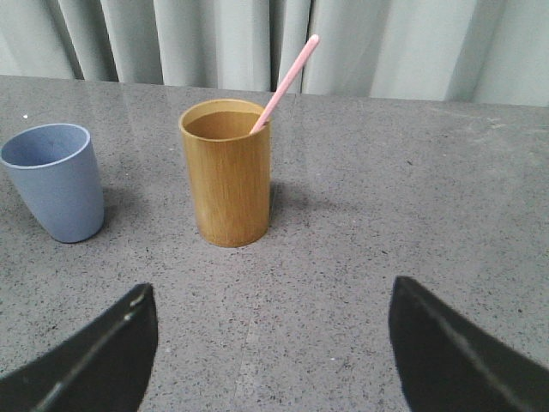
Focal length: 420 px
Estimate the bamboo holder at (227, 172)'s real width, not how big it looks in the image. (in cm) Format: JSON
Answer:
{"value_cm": 7.6}
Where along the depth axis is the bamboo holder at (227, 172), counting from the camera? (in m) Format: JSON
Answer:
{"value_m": 0.369}
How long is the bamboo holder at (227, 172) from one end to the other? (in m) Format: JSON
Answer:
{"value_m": 0.145}
